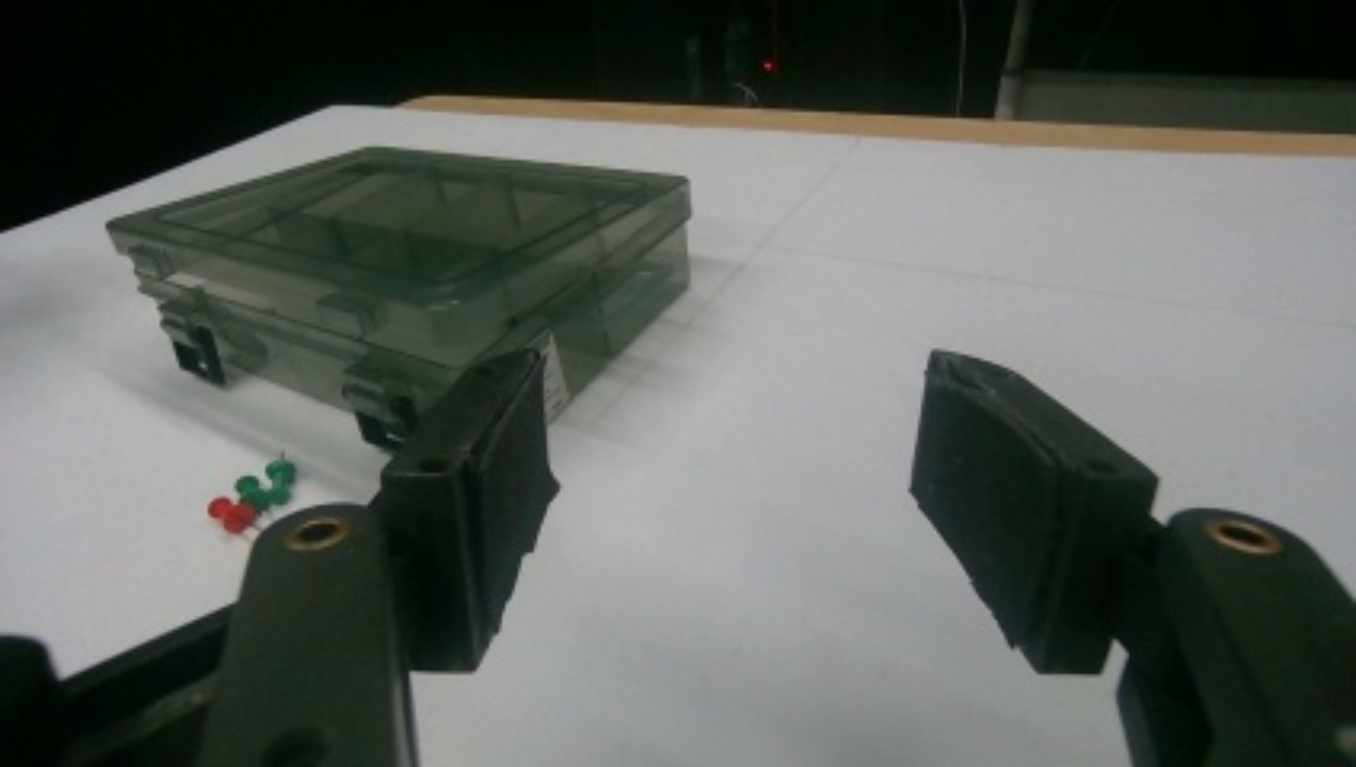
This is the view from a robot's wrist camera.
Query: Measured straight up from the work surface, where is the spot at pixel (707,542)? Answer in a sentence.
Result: Measured up from the work surface, the spot at pixel (707,542) is at 0.000m.
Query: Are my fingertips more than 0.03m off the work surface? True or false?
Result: true
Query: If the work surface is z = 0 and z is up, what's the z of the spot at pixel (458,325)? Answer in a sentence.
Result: Relative to the work surface, the height of the spot at pixel (458,325) is 0.052m.
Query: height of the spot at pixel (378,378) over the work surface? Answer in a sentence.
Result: Measured up from the work surface, the spot at pixel (378,378) is at 0.034m.
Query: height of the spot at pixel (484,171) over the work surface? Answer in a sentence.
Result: The spot at pixel (484,171) is 0.041m above the work surface.
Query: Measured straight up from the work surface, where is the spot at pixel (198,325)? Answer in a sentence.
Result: The spot at pixel (198,325) is 0.027m above the work surface.
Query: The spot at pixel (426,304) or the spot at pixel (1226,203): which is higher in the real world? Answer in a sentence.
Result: Of the spot at pixel (426,304) and the spot at pixel (1226,203), the spot at pixel (426,304) is higher.
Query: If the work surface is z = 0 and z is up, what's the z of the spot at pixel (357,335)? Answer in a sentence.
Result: Relative to the work surface, the height of the spot at pixel (357,335) is 0.044m.
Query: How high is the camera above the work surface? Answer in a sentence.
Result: The lens's height over the work surface is 0.148m.
